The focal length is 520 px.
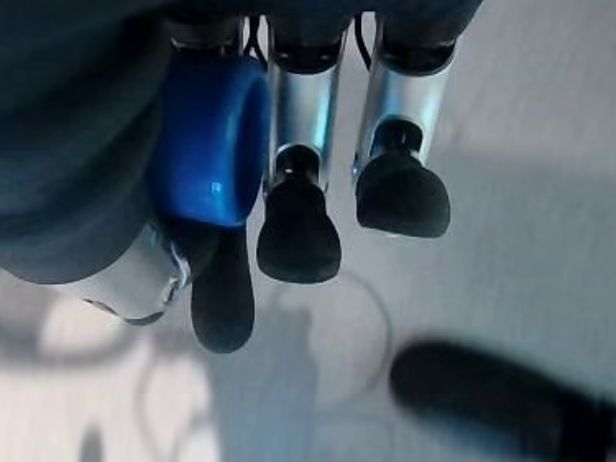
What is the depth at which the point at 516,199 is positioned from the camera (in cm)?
45.2

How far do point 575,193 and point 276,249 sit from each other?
0.394 metres

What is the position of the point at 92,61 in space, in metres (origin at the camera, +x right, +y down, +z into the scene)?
(-0.026, -0.021, 0.063)

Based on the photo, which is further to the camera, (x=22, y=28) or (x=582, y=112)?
(x=582, y=112)

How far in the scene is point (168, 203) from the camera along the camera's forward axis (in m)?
0.098

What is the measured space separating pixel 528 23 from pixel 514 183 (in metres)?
0.126

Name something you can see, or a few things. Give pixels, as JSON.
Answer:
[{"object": "blue crank handle", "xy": [216, 150]}]

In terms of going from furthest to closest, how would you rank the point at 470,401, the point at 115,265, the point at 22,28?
the point at 470,401, the point at 115,265, the point at 22,28

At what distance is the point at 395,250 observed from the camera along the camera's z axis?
0.447m

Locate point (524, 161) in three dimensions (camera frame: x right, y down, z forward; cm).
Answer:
(17.0, -5.3, 45.3)

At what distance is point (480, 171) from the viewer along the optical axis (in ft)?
1.483

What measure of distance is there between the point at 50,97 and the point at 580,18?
49.6cm

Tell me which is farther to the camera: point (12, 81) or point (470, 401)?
point (470, 401)

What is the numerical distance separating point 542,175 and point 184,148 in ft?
1.361

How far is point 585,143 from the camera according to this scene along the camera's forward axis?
0.456 m

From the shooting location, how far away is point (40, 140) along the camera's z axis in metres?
0.059

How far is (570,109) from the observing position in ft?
1.502

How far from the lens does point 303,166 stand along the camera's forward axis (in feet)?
0.460
